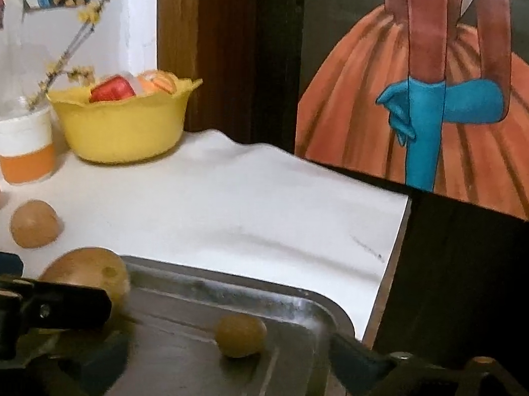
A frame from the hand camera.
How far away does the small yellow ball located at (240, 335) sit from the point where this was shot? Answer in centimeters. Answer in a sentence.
The range from the camera to the small yellow ball located at (240, 335) is 21.0 cm.
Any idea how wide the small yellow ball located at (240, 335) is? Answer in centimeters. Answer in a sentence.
To grasp the small yellow ball located at (240, 335), the gripper must open about 3.0 cm.
